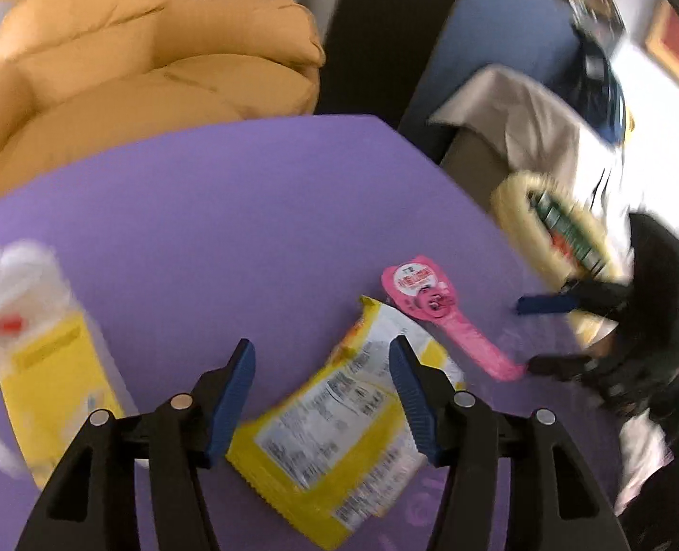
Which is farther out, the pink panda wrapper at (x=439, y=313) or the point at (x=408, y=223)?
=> the point at (x=408, y=223)
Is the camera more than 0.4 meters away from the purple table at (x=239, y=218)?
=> no
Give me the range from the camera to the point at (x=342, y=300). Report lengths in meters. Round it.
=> 0.16 meters
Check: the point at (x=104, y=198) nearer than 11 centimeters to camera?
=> no
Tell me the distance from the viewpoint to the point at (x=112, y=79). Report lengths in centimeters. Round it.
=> 38 centimeters
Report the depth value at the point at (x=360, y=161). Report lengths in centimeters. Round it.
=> 25 centimeters
